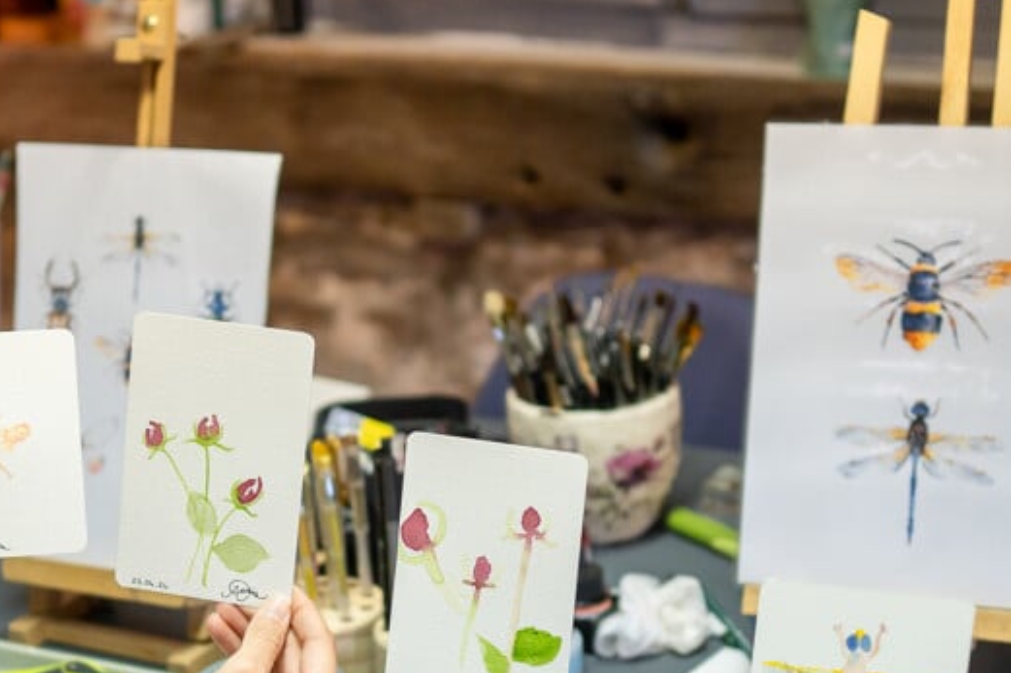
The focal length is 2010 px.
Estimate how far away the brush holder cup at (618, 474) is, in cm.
220.3
